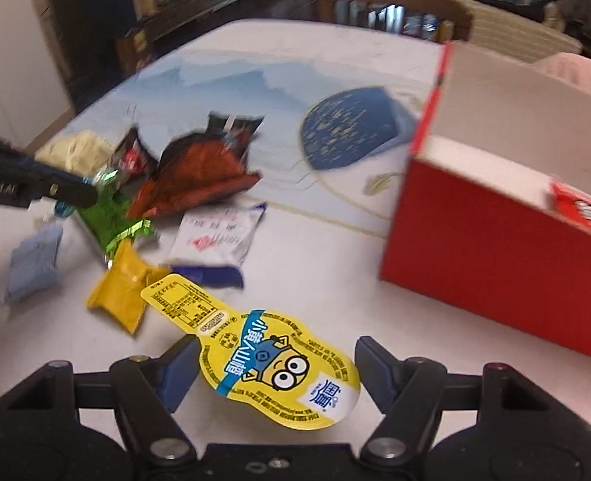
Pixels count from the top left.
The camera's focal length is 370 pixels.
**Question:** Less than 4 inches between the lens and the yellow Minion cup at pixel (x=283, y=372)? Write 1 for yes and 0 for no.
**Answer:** 0

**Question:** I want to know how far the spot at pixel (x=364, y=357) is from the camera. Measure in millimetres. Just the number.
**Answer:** 125

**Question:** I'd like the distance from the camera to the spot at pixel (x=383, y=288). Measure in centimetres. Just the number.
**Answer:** 25.3

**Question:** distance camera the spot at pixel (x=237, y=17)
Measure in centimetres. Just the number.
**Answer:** 295.9

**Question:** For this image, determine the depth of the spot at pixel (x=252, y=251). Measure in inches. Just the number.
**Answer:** 10.9

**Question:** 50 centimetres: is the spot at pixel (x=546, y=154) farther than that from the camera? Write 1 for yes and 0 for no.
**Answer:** 0

